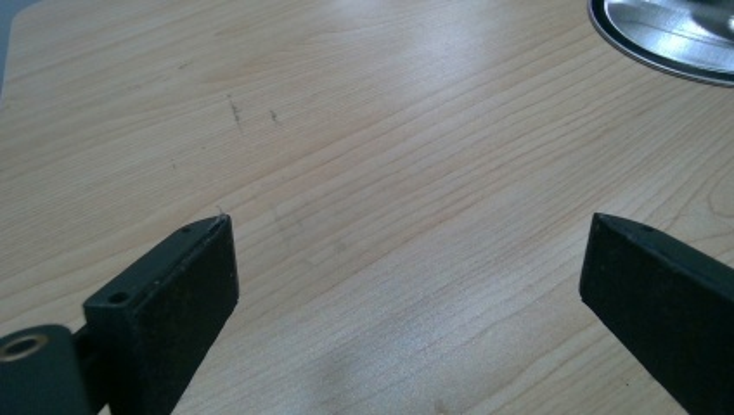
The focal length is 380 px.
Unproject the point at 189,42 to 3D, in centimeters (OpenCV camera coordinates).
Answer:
(-13.7, -12.7, 28.7)

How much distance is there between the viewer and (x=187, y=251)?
0.077 meters

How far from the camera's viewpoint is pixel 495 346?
13.8 centimetres

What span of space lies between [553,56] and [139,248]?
25.4cm

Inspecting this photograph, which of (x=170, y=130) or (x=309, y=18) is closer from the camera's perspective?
(x=170, y=130)

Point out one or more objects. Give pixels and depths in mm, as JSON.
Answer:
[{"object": "round steel base dish", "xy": [665, 40], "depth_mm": 217}]

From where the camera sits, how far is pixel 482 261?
0.517ft

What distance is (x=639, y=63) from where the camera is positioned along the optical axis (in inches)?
8.40

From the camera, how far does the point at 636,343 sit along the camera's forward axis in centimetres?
7.4

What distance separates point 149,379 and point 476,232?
0.134 m

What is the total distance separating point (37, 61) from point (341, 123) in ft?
0.898

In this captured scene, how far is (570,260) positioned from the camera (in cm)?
15.3

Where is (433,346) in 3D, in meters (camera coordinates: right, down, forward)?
(0.025, 0.052, 0.141)

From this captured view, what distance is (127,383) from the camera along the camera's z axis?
62 mm

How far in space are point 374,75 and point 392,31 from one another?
4.8 cm

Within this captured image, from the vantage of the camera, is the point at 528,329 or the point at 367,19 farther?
the point at 367,19

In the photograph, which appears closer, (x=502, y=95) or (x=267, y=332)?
(x=267, y=332)

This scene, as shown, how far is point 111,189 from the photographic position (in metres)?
0.209
